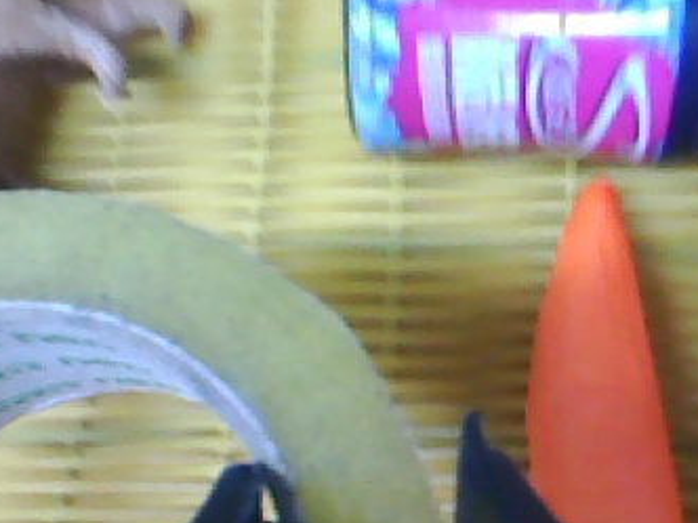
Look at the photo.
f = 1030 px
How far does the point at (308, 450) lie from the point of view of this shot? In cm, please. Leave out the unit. 11
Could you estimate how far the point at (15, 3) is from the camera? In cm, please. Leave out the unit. 23
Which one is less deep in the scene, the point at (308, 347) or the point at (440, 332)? point at (308, 347)
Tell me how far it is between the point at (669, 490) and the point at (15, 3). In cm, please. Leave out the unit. 17
